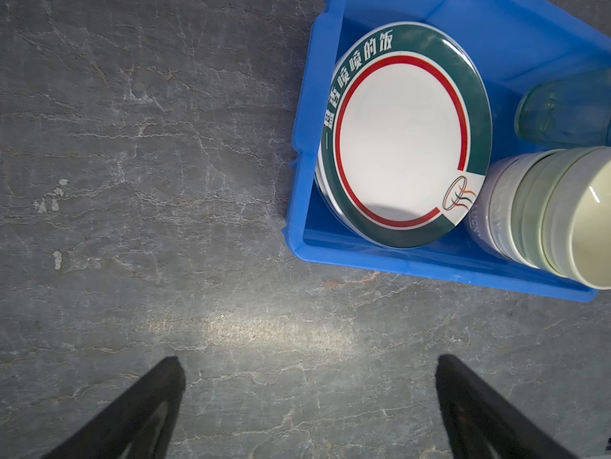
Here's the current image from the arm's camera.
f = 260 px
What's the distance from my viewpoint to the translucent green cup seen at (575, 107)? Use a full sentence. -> The translucent green cup seen at (575, 107) appears at a camera distance of 10.2 inches.
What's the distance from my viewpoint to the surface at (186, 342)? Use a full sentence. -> The surface at (186, 342) appears at a camera distance of 11.2 inches.
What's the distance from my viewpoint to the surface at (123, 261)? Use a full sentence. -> The surface at (123, 261) appears at a camera distance of 10.1 inches.
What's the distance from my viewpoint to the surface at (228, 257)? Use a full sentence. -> The surface at (228, 257) appears at a camera distance of 11.1 inches.
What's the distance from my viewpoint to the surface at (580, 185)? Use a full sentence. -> The surface at (580, 185) appears at a camera distance of 8.1 inches.
